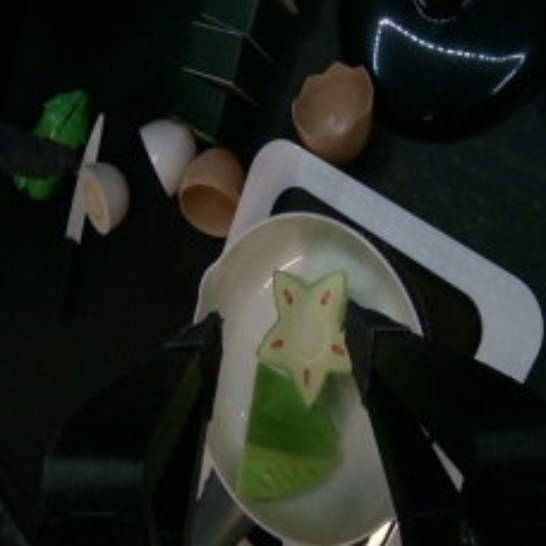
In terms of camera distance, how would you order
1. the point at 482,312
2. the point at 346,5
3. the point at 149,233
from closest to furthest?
the point at 482,312 → the point at 346,5 → the point at 149,233

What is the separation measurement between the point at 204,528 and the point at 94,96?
272 mm

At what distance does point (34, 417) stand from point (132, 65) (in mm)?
267

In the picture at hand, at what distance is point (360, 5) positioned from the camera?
213mm

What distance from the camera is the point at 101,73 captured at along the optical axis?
31.5 cm

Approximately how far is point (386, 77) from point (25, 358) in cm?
37.6

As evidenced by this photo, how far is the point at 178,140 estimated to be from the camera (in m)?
0.241

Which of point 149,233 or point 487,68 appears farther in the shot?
point 149,233

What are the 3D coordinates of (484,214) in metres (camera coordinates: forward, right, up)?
(0.193, 0.108, 0.022)

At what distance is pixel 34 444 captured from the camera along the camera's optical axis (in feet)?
1.172

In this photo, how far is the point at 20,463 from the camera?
0.369 m

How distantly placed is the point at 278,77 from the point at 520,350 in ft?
0.576

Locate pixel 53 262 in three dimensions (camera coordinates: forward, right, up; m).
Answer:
(0.343, -0.204, 0.008)

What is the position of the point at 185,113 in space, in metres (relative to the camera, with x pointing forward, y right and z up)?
(0.229, -0.053, 0.073)

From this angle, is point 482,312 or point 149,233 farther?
point 149,233

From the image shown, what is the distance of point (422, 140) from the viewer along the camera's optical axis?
20.6 cm

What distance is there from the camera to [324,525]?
6.81 inches

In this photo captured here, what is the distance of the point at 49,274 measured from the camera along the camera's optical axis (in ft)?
1.138

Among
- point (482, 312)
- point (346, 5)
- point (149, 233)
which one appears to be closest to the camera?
point (482, 312)

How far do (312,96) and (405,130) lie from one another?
0.174ft

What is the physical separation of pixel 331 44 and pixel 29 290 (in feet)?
1.069

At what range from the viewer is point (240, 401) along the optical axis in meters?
0.202
